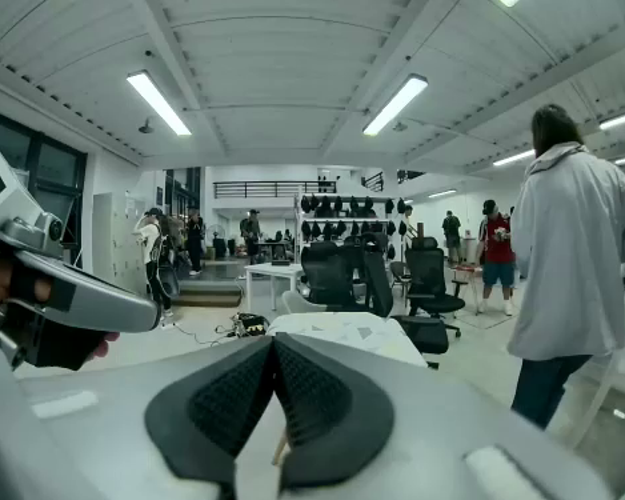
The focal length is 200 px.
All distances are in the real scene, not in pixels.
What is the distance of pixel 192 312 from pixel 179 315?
22.1 cm

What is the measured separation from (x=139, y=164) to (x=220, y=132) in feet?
6.667

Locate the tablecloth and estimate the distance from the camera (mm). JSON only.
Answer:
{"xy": [349, 335], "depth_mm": 877}

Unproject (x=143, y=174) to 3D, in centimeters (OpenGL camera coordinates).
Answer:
(-360.0, 162.5, -319.0)

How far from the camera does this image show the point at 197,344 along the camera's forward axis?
72.75 inches

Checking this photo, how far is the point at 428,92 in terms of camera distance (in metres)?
2.026

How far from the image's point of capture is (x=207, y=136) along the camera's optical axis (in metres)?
2.782

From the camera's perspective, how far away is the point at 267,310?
10.160 feet

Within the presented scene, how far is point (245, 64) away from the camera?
58.19 inches

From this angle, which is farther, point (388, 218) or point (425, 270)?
point (388, 218)

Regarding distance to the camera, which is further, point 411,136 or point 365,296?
point 411,136

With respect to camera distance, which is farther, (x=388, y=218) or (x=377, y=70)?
(x=388, y=218)

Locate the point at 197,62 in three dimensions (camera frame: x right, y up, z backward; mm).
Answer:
(-1046, 1855, -1276)

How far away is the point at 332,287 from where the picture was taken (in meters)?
2.166

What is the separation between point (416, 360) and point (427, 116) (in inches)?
133.61

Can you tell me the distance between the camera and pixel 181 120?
1.726 meters

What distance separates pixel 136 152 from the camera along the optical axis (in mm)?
2751

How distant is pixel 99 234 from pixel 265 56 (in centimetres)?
326.4
